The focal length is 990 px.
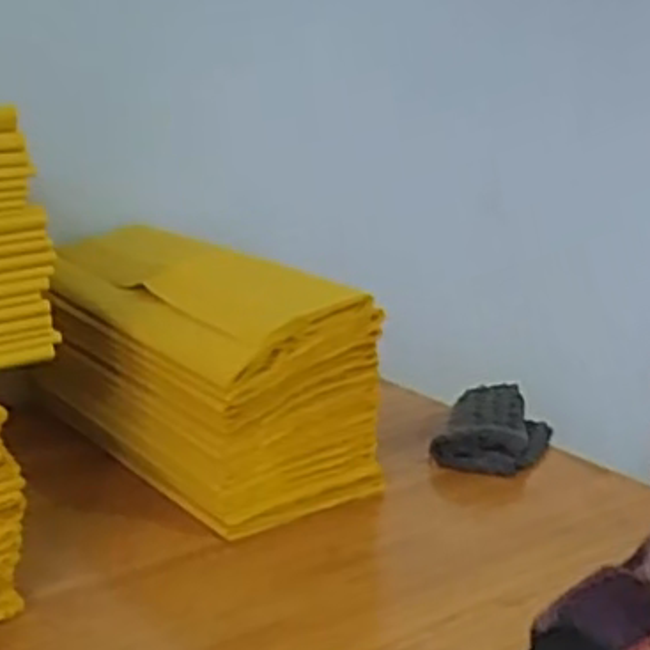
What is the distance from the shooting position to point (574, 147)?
45.87 inches

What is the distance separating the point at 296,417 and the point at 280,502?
5.4 centimetres

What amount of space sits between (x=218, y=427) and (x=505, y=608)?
0.605 feet

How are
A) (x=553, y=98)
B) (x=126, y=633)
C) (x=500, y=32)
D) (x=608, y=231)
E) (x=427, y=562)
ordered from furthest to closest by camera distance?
(x=608, y=231)
(x=553, y=98)
(x=500, y=32)
(x=427, y=562)
(x=126, y=633)

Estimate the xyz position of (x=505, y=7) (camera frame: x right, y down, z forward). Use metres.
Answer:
(0.170, -0.298, 0.921)

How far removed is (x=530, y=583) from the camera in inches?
21.88

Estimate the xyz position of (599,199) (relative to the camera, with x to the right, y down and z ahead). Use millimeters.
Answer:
(341, -157, 1243)

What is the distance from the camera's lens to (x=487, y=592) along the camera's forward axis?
0.54m

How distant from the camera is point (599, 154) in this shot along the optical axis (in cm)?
120.4

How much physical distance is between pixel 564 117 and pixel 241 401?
697 millimetres

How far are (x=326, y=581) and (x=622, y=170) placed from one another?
33.53 inches

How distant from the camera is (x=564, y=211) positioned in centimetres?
121.9

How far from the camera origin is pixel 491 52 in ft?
3.15

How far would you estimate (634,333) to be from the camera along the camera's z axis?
1381 millimetres

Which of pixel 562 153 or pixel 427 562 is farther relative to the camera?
pixel 562 153

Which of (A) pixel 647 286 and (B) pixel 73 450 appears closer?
(B) pixel 73 450

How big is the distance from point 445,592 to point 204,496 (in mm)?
158

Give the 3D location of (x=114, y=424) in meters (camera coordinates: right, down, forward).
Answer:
(-0.149, 0.070, 0.696)

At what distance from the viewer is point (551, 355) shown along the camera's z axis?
133.1cm

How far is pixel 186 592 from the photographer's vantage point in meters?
0.55

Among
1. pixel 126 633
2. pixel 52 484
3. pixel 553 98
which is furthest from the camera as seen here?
pixel 553 98

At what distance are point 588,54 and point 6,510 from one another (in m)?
0.84

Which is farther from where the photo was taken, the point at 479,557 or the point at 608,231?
the point at 608,231
